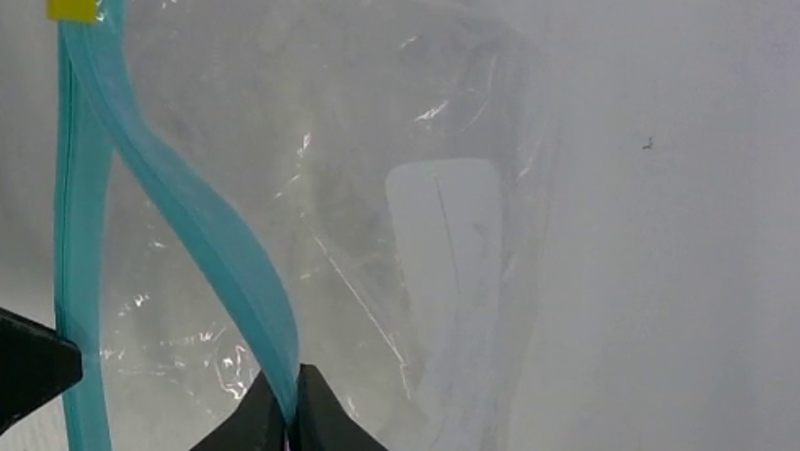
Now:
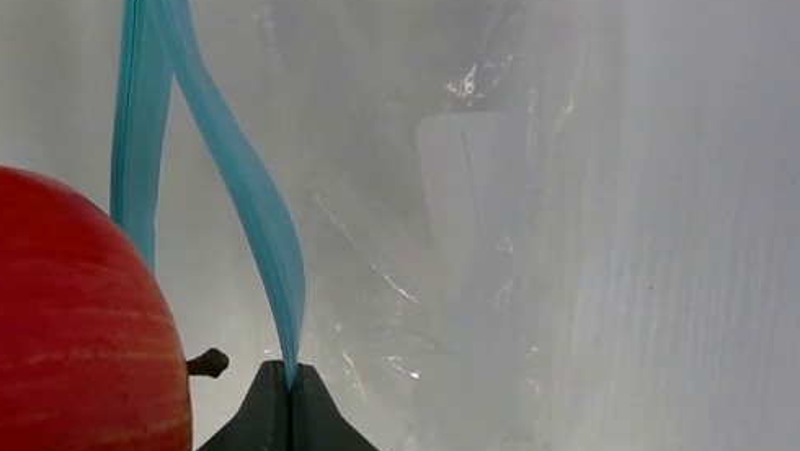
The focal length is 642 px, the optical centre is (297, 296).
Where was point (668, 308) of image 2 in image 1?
[390, 239]
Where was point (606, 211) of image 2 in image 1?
[315, 149]
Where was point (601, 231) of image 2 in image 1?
[314, 170]
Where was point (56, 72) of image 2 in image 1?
out of view
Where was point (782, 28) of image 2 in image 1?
out of view
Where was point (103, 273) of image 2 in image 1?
moved
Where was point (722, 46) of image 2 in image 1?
out of view
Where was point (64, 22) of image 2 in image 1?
out of view
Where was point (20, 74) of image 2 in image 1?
out of view
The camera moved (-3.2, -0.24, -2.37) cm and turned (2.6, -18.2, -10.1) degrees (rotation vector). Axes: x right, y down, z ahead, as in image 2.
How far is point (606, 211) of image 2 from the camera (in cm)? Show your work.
Match in image 1: (315, 149)
Lens distortion: small
With the camera's turn undone = (315, 149) rotated by (-2.6, 18.2, 10.1) degrees = (551, 195)
Parallax in x = 551 - 606 = -55 px
Pixels from centre = 551 - 297 = 254 px
Depth = (focal length * move right - pixels from centre * move ahead) / parallax = (642 * (-3.2) - 254 * (-2.37)) / (-55) = (-2054.4 - (-601.98)) / (-55) = -1452.42 / (-55) = 26.4 cm
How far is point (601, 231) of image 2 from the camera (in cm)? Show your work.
Match in image 1: (314, 170)
Lens distortion: small
With the camera's turn undone = (314, 170) rotated by (-2.6, 18.2, 10.1) degrees = (546, 217)
Parallax in x = 546 - 601 = -55 px
Pixels from centre = 546 - 297 = 249 px
Depth = (focal length * move right - pixels from centre * move ahead) / parallax = (642 * (-3.2) - 249 * (-2.37)) / (-55) = (-2054.4 - (-590.13)) / (-55) = -1464.27 / (-55) = 26.6 cm
